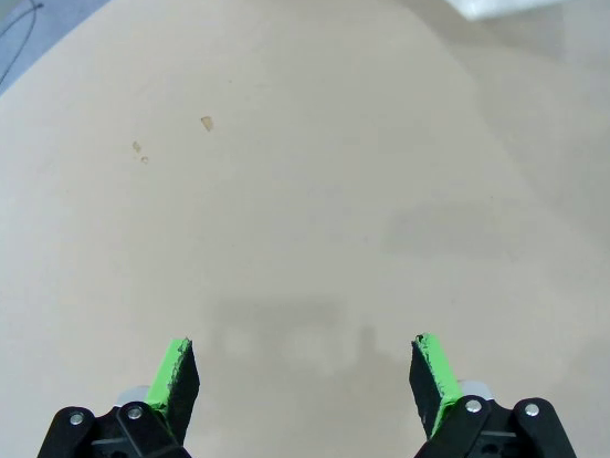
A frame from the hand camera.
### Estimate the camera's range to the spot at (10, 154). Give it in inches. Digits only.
12

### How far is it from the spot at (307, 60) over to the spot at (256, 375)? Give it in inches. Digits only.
9

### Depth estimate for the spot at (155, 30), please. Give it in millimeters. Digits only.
305

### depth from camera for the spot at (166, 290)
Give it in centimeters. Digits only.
27

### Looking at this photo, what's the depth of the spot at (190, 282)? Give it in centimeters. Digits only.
27

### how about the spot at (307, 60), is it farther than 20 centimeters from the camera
Yes.

